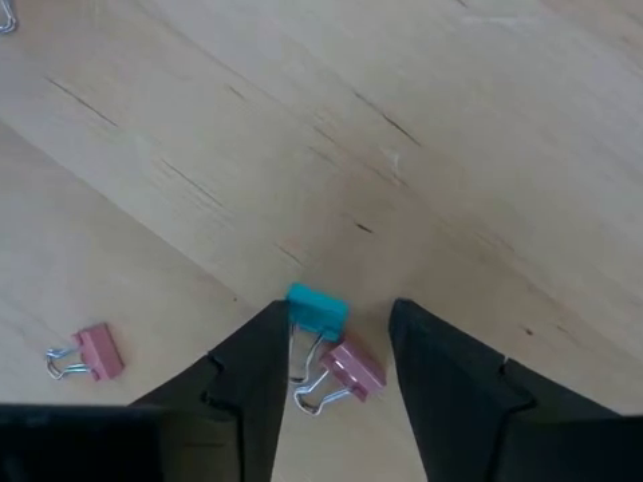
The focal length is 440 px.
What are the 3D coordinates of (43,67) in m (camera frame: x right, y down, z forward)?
(-0.057, -0.036, 0.087)

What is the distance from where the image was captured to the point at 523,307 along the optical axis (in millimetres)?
86

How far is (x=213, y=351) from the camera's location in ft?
0.25

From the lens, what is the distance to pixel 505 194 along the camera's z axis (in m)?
0.08

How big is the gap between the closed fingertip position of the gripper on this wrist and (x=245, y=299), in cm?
2.8

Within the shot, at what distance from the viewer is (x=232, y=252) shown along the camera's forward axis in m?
0.09

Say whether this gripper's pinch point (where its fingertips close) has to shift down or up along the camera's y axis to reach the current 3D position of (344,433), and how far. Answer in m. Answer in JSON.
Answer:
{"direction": "down", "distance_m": 0.024}

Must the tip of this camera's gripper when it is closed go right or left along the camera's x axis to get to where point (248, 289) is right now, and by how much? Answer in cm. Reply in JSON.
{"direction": "left", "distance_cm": 2.1}

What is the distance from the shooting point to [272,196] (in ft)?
0.29

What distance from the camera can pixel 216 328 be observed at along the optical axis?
9.7 centimetres

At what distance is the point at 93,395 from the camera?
107 millimetres

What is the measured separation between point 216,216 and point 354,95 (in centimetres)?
3.7

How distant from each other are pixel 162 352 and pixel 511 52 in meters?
0.10

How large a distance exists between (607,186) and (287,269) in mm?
61

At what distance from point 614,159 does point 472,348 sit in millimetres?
41

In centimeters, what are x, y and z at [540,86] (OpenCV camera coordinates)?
(3.8, -2.7, 7.6)

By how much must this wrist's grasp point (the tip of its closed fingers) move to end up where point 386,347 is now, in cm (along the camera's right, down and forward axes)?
(0.8, 0.3, -1.6)

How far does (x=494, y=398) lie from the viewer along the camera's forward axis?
0.06m

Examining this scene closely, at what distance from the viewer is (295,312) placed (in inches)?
3.70

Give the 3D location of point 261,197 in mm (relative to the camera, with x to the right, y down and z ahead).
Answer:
(-12, -9, 87)

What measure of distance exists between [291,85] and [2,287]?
8.6cm
